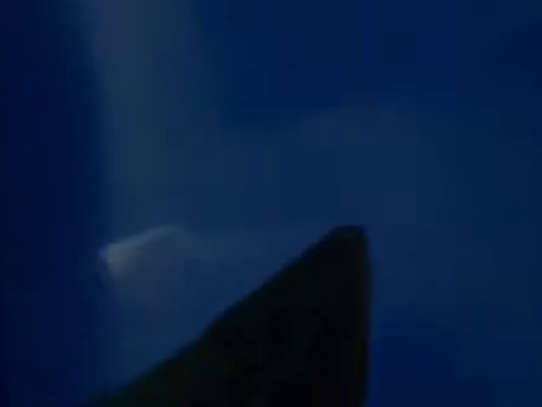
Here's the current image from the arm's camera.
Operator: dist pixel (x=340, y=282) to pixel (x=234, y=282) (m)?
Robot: 0.260
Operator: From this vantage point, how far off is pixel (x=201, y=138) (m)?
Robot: 0.358
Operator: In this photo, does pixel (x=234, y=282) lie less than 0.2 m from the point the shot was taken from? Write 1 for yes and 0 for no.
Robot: 0
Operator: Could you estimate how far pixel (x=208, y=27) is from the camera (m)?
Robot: 0.366
